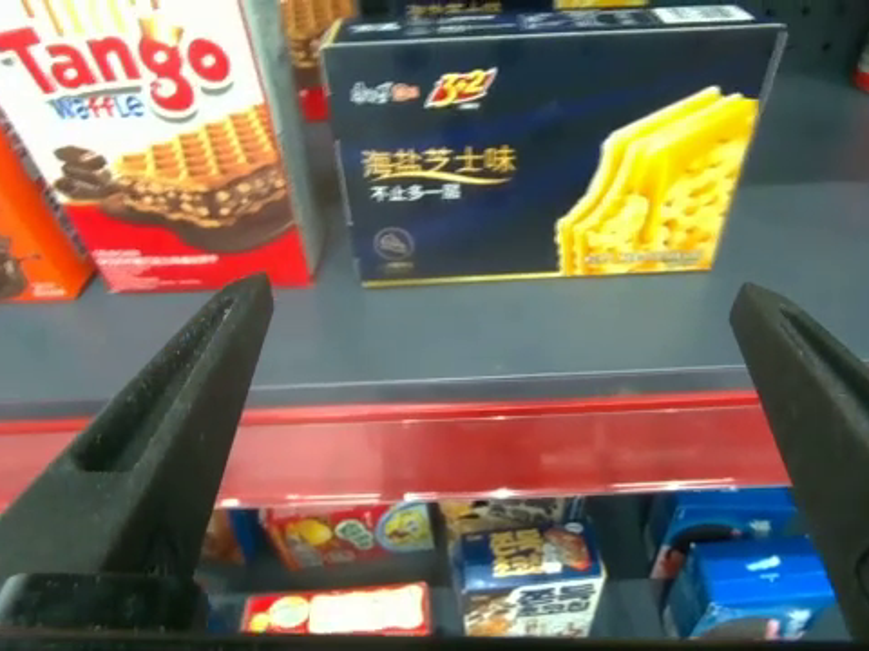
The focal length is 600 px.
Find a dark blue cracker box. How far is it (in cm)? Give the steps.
Location: (545, 129)
Endpoints: (338, 153), (750, 136)
Size in pixels = sqrt((750 - 338)**2 + (153 - 136)**2) = 412 px
Real size ~ 14.7 cm
Depth = focal length * real size / size in pixels = 600 * 14.7 / 412 = 21.4 cm
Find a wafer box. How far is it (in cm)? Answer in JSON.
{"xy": [125, 82], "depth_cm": 18.7}
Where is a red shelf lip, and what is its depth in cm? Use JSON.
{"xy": [661, 442], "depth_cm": 21.3}
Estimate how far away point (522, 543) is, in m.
0.425
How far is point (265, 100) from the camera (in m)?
0.192
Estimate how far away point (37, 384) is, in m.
0.215
